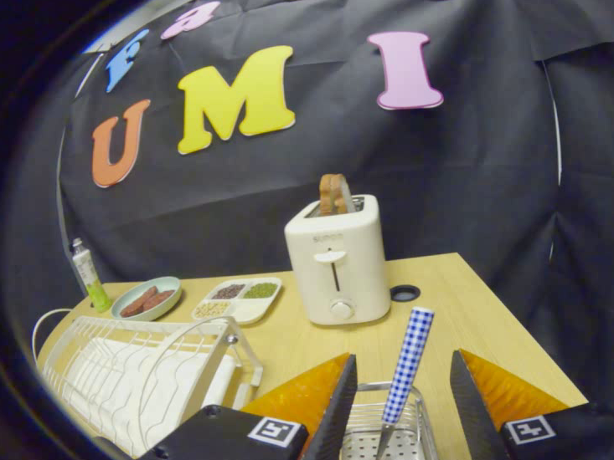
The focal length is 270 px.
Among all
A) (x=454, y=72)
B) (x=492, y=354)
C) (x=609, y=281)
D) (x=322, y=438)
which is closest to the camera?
(x=322, y=438)

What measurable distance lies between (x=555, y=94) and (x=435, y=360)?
32.64 inches

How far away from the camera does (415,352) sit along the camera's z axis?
110mm

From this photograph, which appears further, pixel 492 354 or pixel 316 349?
pixel 316 349

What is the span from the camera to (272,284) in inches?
21.20

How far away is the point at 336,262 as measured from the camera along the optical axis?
32.1 cm

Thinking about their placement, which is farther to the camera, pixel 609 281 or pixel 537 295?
pixel 537 295

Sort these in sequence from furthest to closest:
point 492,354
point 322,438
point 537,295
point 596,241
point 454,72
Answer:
point 537,295, point 454,72, point 596,241, point 492,354, point 322,438

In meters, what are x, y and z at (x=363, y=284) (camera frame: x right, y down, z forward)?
(0.069, 0.078, 0.322)

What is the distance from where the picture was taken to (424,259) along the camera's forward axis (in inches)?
20.20

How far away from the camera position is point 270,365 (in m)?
0.30

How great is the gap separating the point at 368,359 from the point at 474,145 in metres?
0.61

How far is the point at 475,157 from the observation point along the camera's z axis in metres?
0.56

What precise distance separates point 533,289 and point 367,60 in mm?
914

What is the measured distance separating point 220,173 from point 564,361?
1.18 metres

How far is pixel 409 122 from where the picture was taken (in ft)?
1.89

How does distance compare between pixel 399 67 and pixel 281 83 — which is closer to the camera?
pixel 399 67

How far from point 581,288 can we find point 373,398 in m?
0.66

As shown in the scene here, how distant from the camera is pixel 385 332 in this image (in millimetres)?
319

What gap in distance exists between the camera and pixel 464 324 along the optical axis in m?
0.28

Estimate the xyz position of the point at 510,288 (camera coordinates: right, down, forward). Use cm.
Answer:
(58.4, 19.5, 60.8)

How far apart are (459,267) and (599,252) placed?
39.1cm

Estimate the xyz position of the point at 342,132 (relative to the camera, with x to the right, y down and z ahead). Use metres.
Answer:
(0.067, -0.269, 0.611)
